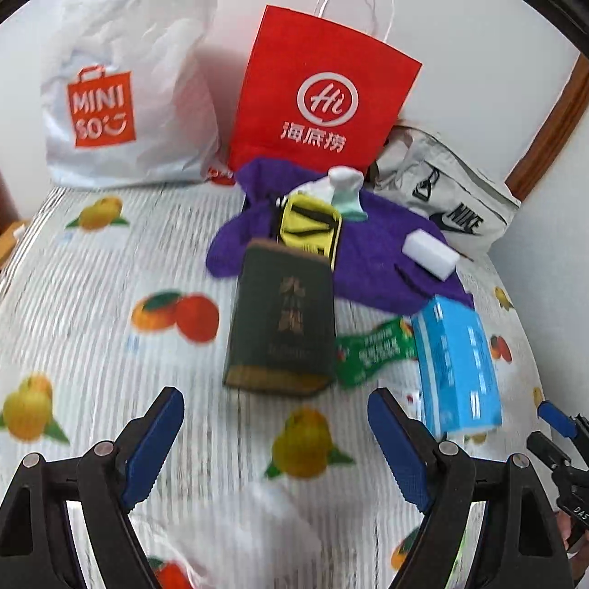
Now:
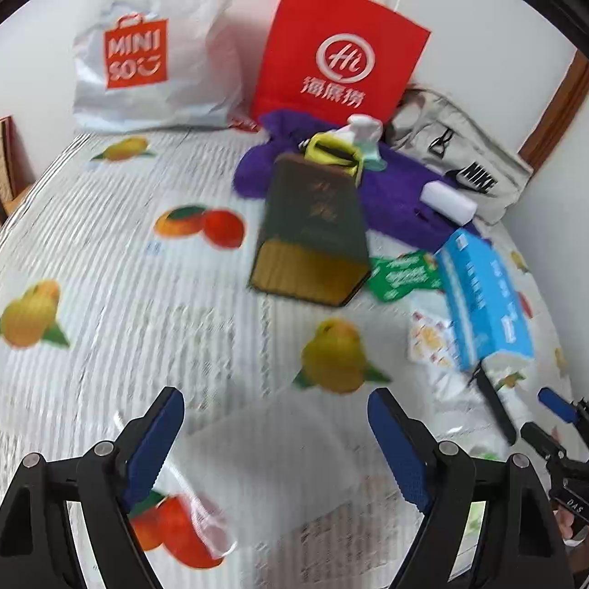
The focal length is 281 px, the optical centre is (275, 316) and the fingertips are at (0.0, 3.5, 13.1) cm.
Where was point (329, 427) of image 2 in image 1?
[296, 507]
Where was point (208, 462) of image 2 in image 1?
[196, 536]
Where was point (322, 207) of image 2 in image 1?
[291, 314]
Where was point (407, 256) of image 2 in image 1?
[382, 327]
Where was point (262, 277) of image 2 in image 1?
[235, 374]
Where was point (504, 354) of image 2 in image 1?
[468, 429]
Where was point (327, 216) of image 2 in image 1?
[295, 326]
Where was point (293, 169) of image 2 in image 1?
[264, 261]
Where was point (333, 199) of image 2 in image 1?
[302, 300]
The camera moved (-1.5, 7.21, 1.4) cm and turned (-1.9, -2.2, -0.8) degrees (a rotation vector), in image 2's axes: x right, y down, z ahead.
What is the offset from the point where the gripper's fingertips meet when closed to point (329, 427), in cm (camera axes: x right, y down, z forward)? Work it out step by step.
Same point in image 1: (296, 507)
Lens distortion: too large to triangulate
Depth ≈ 17.8 cm
Right of the camera ≈ 3.7 cm
Down from the camera ≈ 7.5 cm
From the fingertips = (right, down, depth) - fingertips = (3.7, 7.5, 17.8) - (0.0, 3.5, 13.1) = (3.7, 4.0, 4.7) cm
Between the fingers? no
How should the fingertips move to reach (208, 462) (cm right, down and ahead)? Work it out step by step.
Same point in image 1: (196, 536)
Lens distortion: too large to triangulate
Depth ≈ 14.9 cm
Right of the camera ≈ -4.0 cm
Down from the camera ≈ 8.8 cm
From the fingertips = (right, down, depth) - fingertips = (-4.0, 8.8, 14.9) - (0.0, 3.5, 13.1) = (-4.0, 5.3, 1.8) cm
Between the fingers? no
